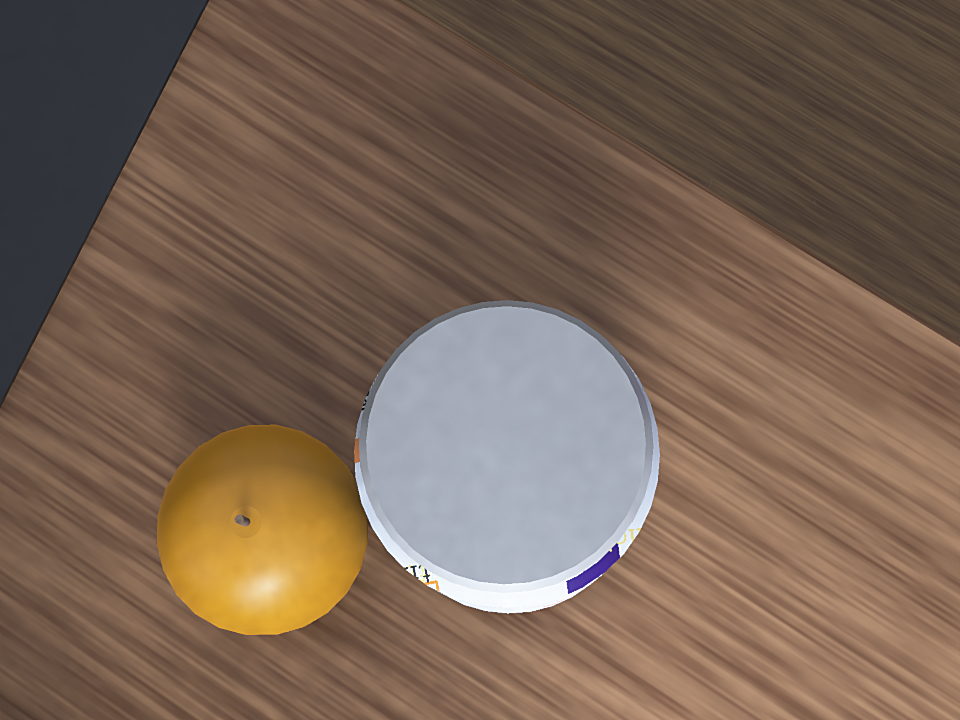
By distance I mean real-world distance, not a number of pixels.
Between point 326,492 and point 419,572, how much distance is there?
0.06 meters

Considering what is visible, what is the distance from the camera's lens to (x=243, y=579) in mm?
423

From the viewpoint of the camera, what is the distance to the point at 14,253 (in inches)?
19.53

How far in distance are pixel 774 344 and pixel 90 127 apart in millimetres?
235

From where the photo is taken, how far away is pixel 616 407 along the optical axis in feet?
1.22

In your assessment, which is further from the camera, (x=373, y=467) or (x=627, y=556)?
(x=627, y=556)

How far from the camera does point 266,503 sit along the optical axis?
42.4 cm

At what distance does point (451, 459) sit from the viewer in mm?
371

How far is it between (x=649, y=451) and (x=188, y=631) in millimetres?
179

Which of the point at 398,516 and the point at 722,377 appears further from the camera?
the point at 722,377

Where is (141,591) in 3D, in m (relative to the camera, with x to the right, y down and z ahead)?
(-0.106, 0.073, 0.477)

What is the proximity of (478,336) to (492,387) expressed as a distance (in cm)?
1.3

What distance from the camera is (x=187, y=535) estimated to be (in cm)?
42.7

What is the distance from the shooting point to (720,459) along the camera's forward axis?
480 millimetres

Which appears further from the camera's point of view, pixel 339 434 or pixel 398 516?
pixel 339 434

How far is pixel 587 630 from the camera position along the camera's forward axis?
0.47 m

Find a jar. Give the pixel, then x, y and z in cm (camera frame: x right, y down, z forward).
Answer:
[506,455], at (0.6, 2.3, 37.1)

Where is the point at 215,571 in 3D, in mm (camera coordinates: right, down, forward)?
(-74, 59, 424)
